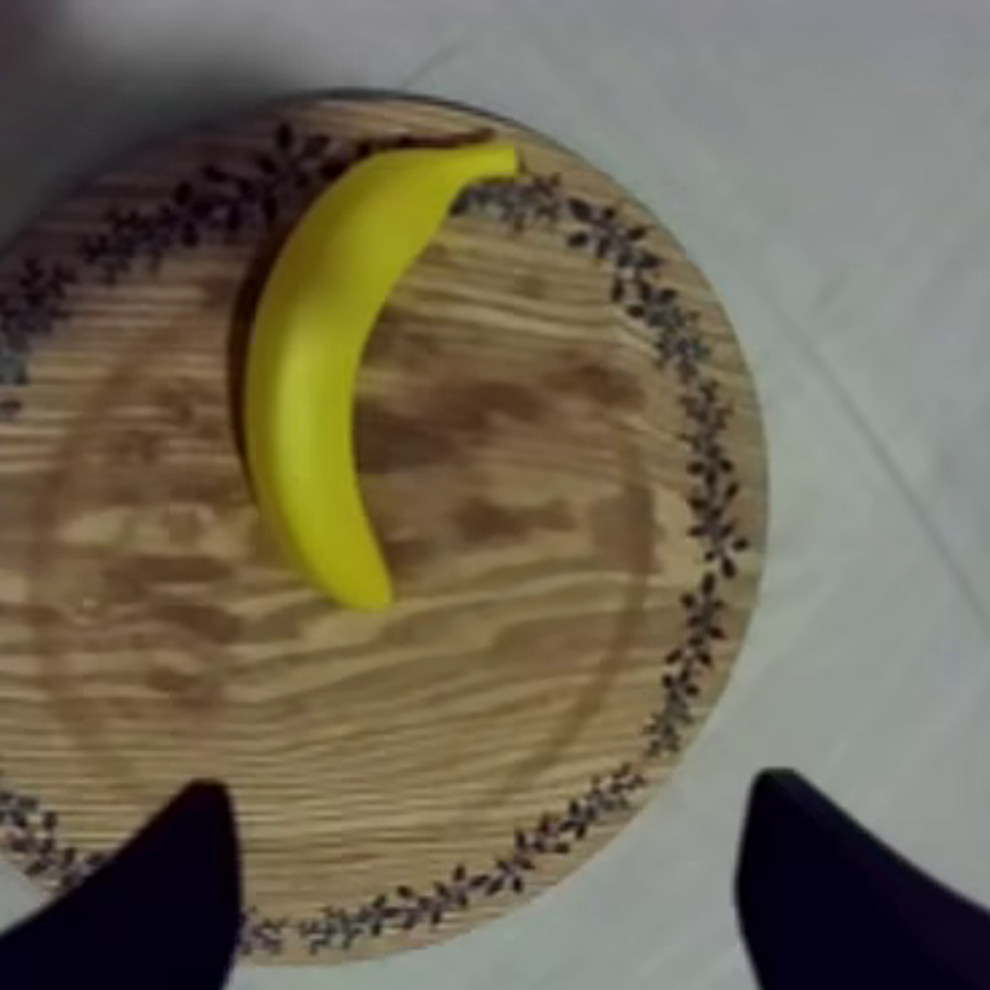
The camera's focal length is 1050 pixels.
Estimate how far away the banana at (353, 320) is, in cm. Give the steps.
Physical size ≈ 12.8 cm
Opposite edges: (285, 552), (405, 147)
Size in the image = √((405 − 285)² + (552 − 147)²) = 422 px
Distance = focal length × physical size / size in the image = 1050 × 12.8 / 422 = 31.8 cm
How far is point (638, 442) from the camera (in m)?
0.37
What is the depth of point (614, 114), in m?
0.34
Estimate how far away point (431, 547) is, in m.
0.36
